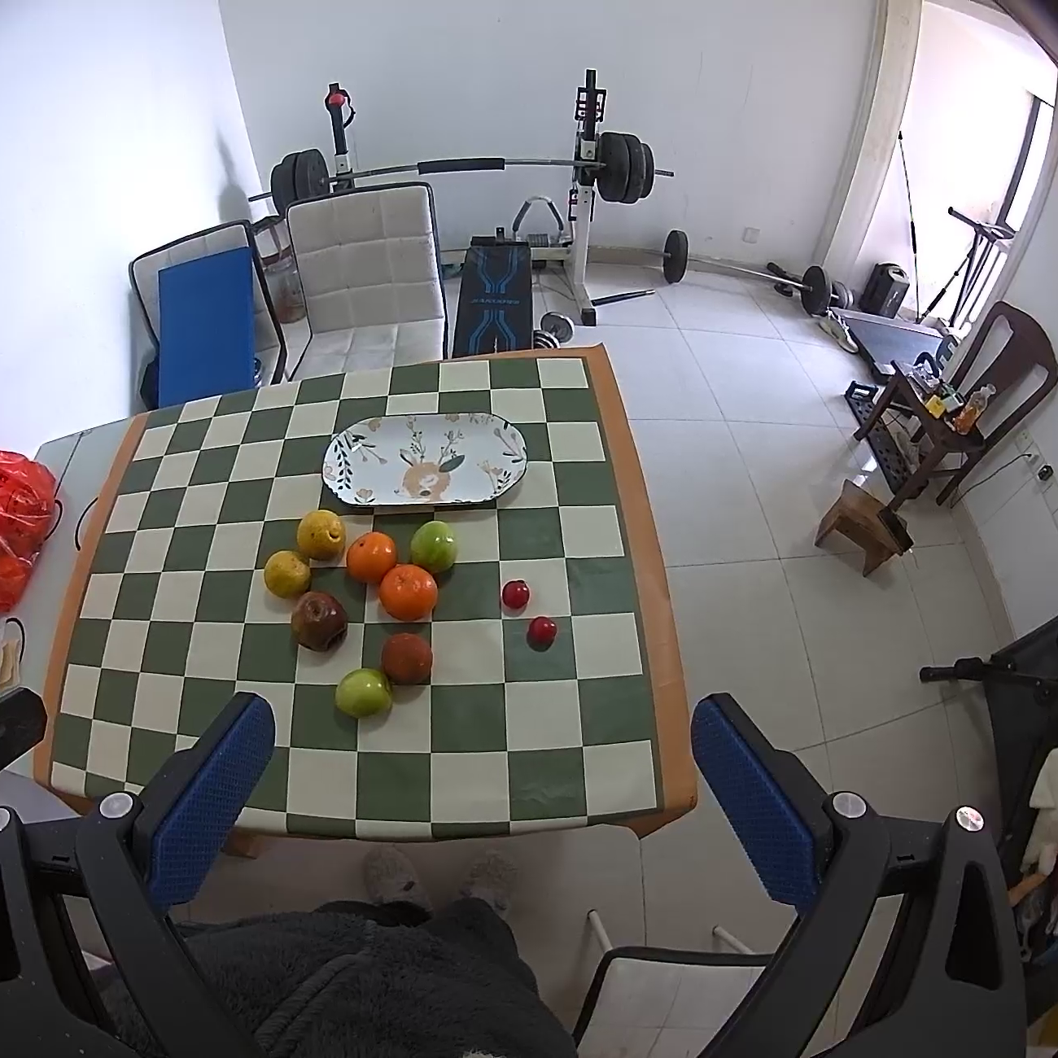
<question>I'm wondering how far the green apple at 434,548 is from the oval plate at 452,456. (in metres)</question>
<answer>0.164m.</answer>
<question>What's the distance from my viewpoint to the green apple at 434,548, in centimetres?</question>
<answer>55.7cm.</answer>
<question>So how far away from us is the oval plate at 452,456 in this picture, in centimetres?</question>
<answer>66.3cm.</answer>
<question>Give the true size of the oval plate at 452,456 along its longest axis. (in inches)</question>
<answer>10.7in.</answer>
